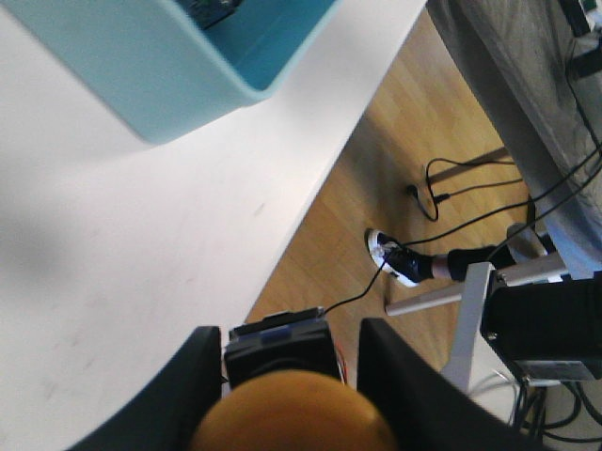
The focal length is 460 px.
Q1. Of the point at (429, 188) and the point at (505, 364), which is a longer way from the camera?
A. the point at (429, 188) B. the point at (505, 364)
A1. A. the point at (429, 188)

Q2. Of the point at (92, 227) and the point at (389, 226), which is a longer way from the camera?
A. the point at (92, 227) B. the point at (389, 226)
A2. B. the point at (389, 226)

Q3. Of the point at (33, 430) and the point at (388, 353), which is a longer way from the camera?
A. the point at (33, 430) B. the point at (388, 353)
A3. A. the point at (33, 430)

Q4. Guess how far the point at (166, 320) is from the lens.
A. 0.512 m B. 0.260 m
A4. B. 0.260 m

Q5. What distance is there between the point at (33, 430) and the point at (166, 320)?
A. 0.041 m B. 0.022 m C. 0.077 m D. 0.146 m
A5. C. 0.077 m

